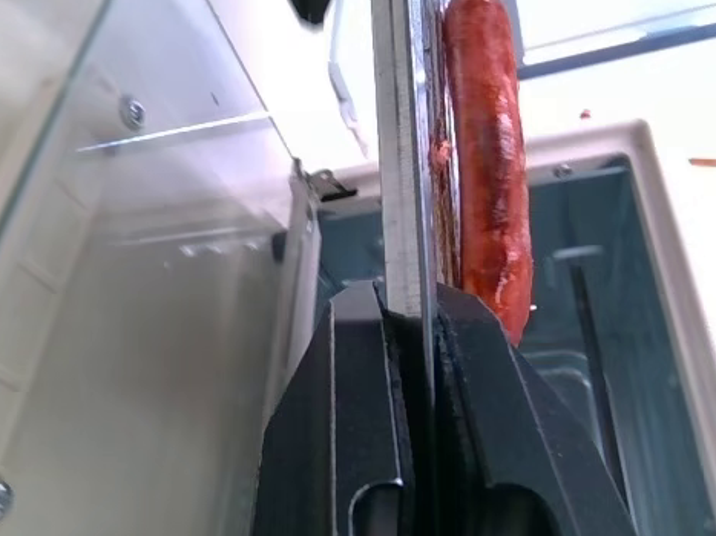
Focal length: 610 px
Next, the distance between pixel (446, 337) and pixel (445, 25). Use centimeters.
Somewhere around 10.3 cm.

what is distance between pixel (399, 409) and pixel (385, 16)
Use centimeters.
Estimated: 5.3 cm.

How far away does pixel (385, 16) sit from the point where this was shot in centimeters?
Looks like 8.2 cm.

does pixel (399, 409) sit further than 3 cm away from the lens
yes

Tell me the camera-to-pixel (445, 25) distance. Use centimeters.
Roughly 14.8 cm from the viewpoint.

